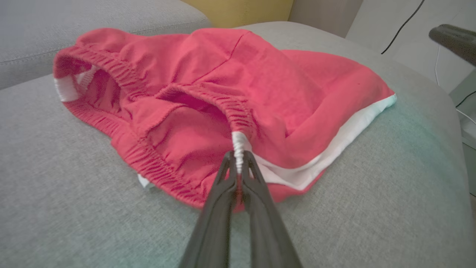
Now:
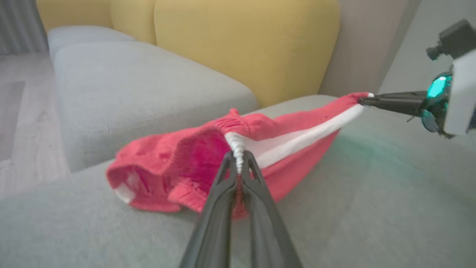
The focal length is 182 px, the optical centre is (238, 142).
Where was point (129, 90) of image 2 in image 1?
[44, 12]
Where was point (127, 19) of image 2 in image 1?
out of view
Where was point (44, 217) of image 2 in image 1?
out of view
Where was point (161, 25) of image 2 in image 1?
out of view
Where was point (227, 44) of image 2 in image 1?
out of view
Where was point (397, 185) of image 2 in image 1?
hidden
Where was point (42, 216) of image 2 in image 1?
out of view
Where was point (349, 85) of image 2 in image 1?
[320, 12]
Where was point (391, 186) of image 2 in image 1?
hidden
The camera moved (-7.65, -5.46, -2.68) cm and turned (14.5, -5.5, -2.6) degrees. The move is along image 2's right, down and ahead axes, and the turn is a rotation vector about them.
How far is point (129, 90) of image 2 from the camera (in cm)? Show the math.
Match in image 1: (44, 12)
Lens distortion: too large to triangulate
Depth ≈ 48.4 cm
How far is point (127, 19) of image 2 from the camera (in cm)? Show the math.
Match in image 1: out of view, so can't triangulate
Depth ≈ 150.9 cm
